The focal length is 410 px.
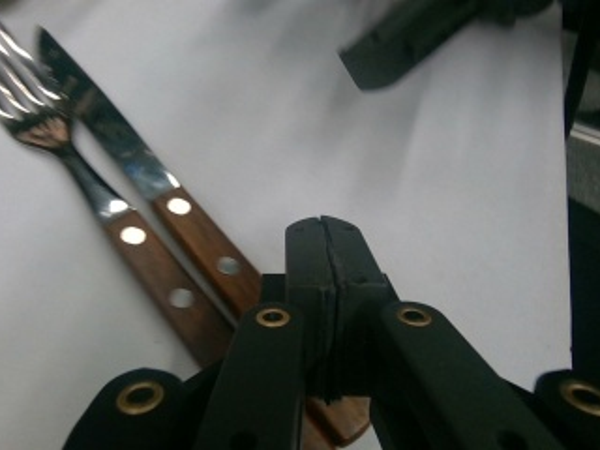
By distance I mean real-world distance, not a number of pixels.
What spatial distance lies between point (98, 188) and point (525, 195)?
0.543 ft

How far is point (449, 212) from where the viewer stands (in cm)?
16.0

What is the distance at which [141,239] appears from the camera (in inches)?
5.00

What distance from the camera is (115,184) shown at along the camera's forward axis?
0.14m

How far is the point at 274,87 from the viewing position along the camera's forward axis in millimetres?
180

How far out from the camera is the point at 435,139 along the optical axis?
0.582 ft

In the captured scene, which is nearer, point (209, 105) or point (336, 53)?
point (209, 105)

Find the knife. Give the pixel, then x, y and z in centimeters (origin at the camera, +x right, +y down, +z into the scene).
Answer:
(137, 173), at (-5.8, -1.8, 14.2)

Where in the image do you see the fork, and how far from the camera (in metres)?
[74,169], 0.141 metres

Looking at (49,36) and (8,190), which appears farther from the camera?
(49,36)

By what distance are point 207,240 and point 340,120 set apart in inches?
3.26

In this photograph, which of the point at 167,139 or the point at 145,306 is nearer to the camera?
the point at 145,306

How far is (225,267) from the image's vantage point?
12.7cm

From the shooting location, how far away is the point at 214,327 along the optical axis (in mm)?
117

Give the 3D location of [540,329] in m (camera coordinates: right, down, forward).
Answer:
(0.082, 0.036, 0.142)

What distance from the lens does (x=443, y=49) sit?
0.21m

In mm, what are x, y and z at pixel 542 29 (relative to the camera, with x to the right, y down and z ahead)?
(133, -108, 228)

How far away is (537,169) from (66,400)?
0.19m

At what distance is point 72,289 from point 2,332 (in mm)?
22
